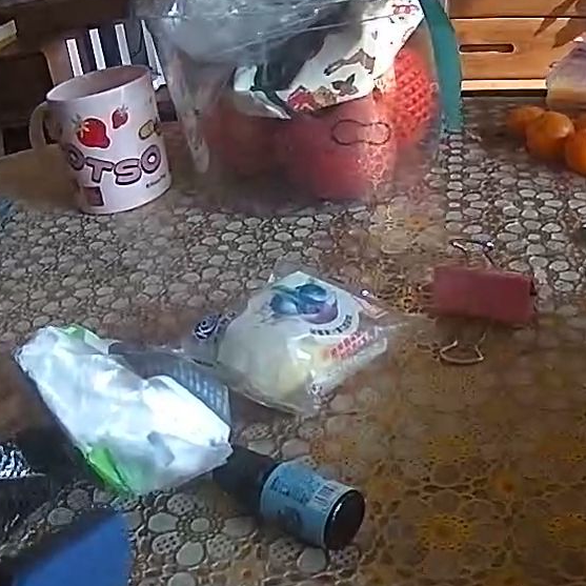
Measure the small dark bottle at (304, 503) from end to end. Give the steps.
Physical size ≈ 5.8 cm
Endpoints: (225, 465), (358, 529)
Size in the image = √((358 − 225)² + (529 − 465)²) = 148 px
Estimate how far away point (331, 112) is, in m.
0.49
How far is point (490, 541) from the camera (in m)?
0.28
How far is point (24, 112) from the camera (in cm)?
187.0
